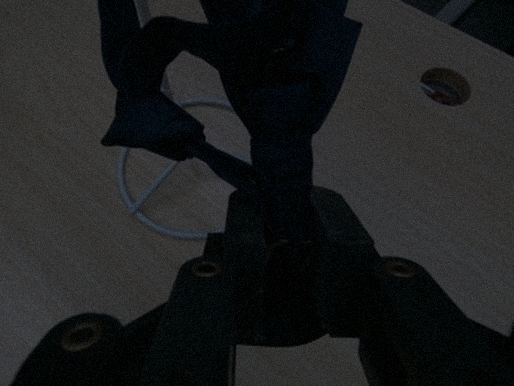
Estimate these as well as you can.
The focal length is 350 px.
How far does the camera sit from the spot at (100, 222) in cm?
27.8 cm.
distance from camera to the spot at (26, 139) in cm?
31.1 cm.
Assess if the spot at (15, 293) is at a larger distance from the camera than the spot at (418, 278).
Yes.
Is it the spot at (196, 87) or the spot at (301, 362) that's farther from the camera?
The spot at (196, 87).
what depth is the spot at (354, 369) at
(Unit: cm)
23.8 cm.
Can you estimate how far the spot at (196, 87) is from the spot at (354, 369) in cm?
27.7 cm.
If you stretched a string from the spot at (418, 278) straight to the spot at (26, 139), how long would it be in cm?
34.7 cm.
